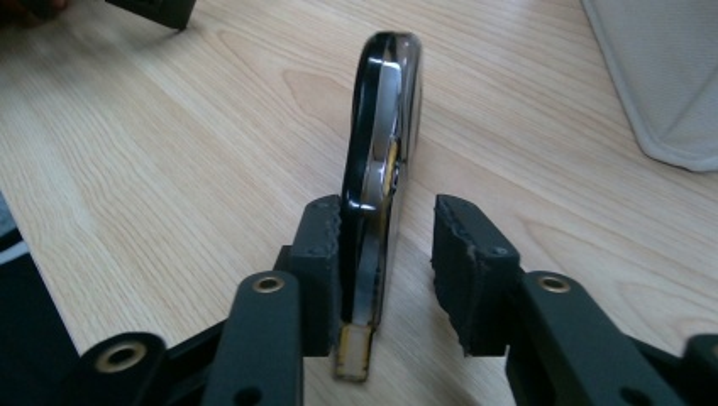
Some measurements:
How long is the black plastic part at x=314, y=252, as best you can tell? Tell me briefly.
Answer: Maybe 41mm.
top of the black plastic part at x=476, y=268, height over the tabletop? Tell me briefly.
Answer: It reaches 33mm.
